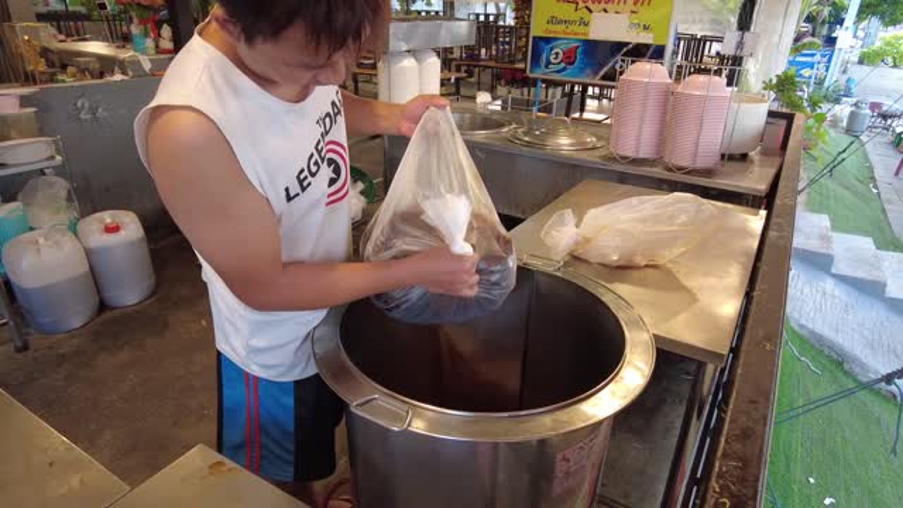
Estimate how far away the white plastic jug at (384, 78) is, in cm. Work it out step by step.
Edges: (383, 55), (384, 101)
Physical size ≈ 21.4 cm
Apparent size = √((384 − 383)² + (101 − 55)²) = 46 px
Focal length ≈ 530 px
Depth = focal length × physical size / apparent size = 530 × 21.4 / 46 = 246.6 cm
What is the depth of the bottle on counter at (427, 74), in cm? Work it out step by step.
Edges: (425, 49), (433, 94)
Physical size ≈ 22.2 cm
Apparent size = √((433 − 425)² + (94 − 49)²) = 46 px
Depth = focal length × physical size / apparent size = 530 × 22.2 / 46 = 255.8 cm
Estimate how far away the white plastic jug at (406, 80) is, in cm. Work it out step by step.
Edges: (402, 52), (404, 102)
Physical size ≈ 23.3 cm
Apparent size = √((404 − 402)² + (102 − 52)²) = 50 px
Depth = focal length × physical size / apparent size = 530 × 23.3 / 50 = 247.0 cm
